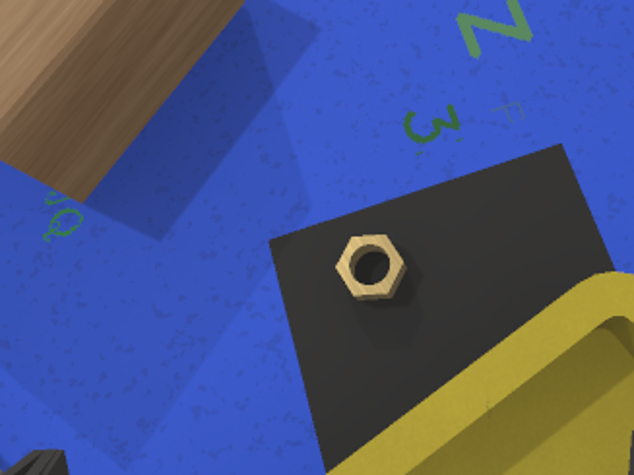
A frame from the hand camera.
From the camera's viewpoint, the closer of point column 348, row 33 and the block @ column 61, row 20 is the block @ column 61, row 20.
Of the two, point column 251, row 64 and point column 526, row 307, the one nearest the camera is point column 526, row 307.
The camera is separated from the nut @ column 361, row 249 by 158 mm.
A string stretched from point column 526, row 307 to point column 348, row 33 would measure 81 mm.
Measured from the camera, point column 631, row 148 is 154 mm away.
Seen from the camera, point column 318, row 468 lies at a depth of 154 mm.
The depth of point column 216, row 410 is 162 mm.
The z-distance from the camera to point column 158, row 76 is 174 mm.
